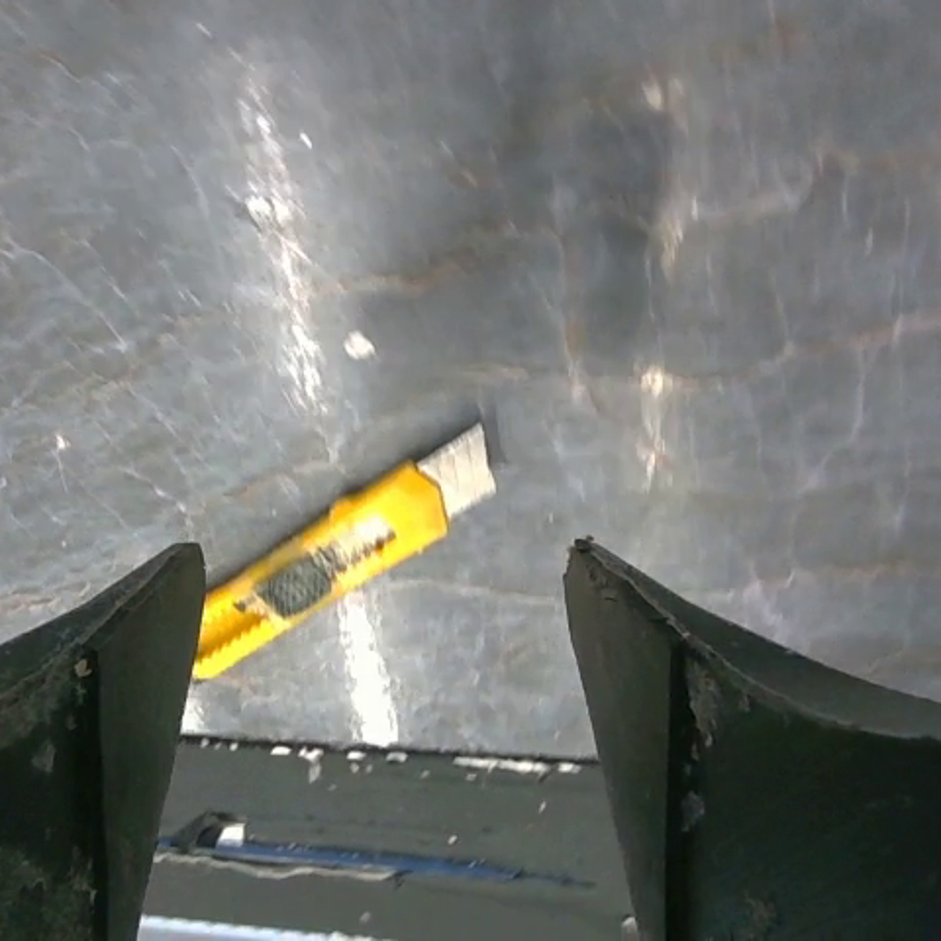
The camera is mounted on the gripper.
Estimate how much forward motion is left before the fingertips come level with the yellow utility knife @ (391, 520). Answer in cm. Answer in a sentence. Moving straight along its axis, the tool tip reaches the level of the yellow utility knife @ (391, 520) after 4.4 cm.
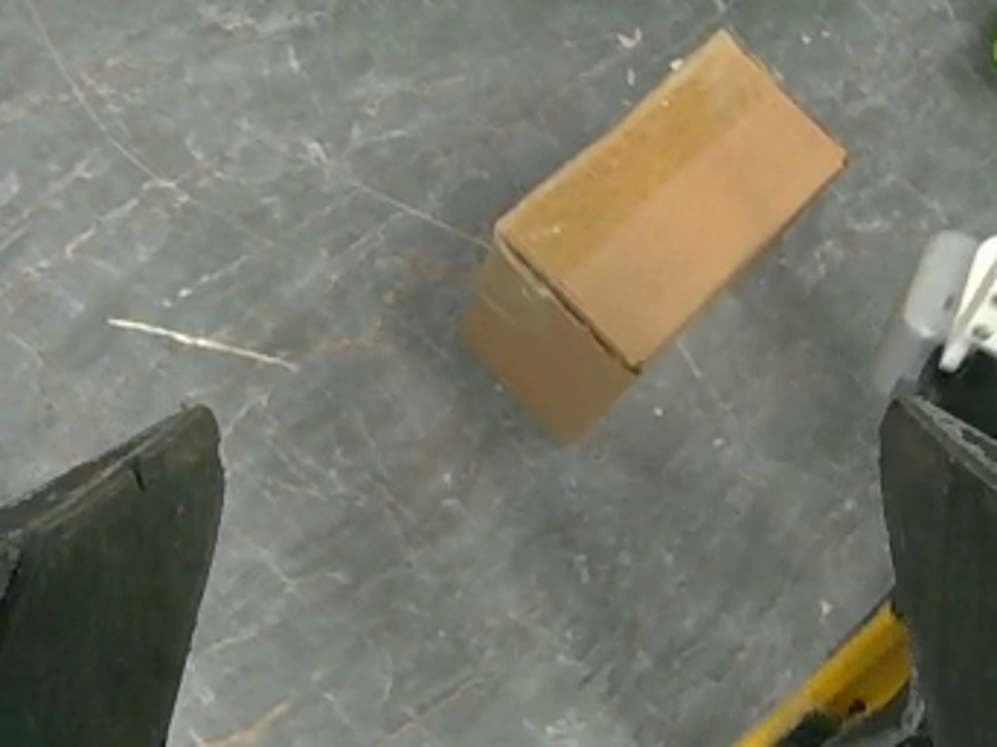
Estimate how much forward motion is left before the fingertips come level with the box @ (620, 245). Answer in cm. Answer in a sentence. Moving straight along its axis, the tool tip reaches the level of the box @ (620, 245) after 15.5 cm.
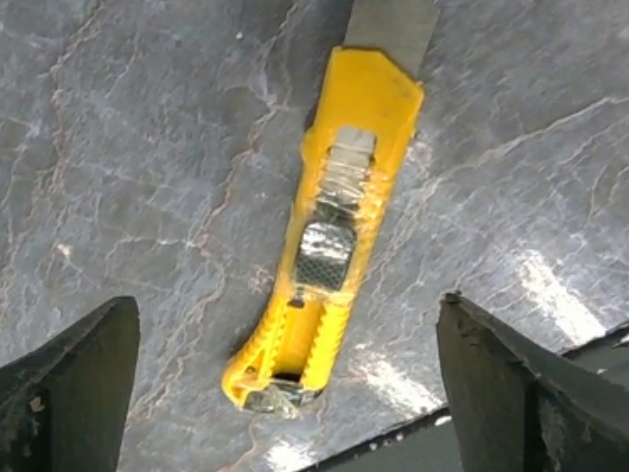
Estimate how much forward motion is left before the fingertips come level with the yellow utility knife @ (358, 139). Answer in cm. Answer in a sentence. Moving straight along its axis, the tool tip reaches the level of the yellow utility knife @ (358, 139) after 3.5 cm.
